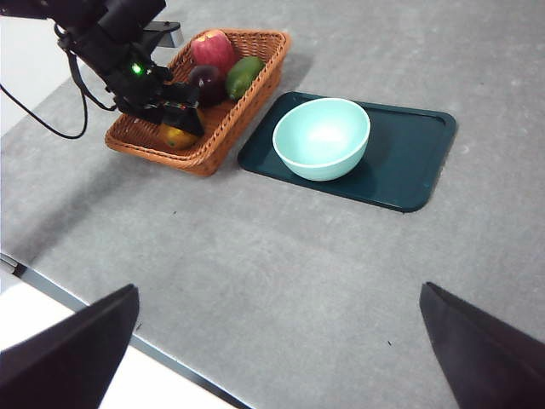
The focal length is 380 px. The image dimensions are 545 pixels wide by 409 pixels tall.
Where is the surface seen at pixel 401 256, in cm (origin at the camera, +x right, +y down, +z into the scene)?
(13.1, 5.7, 41.2)

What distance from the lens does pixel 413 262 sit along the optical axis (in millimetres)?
405

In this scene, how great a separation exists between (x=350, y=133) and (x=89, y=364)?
447 millimetres

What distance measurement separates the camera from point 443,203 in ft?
1.44

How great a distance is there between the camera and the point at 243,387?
14.66 inches

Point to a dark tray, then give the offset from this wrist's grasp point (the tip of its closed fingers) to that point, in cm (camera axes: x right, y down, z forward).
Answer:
(408,163), offset (16.0, -8.0, 35.7)

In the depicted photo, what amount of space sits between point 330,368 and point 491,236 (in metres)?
0.21

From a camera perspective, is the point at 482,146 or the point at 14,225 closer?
the point at 482,146

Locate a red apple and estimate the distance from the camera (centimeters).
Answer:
(214,49), 62.0 centimeters

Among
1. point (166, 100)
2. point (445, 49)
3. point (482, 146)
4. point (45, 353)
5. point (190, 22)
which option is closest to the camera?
point (45, 353)

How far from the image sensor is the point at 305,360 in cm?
37.3

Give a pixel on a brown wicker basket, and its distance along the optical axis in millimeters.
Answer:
[223,128], 516 millimeters

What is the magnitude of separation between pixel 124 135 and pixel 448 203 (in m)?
0.46

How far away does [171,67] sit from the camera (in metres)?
0.64

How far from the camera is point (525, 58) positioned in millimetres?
540

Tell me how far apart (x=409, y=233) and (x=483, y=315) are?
0.34m

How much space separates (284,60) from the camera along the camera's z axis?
26.77 inches

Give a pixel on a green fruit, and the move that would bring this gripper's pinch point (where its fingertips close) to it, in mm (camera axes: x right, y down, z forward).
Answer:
(243, 77), offset (-54, -220, 457)

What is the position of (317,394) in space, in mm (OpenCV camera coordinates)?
(35, 175, 353)

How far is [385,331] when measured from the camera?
1.218 feet

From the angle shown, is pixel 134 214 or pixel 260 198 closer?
pixel 260 198
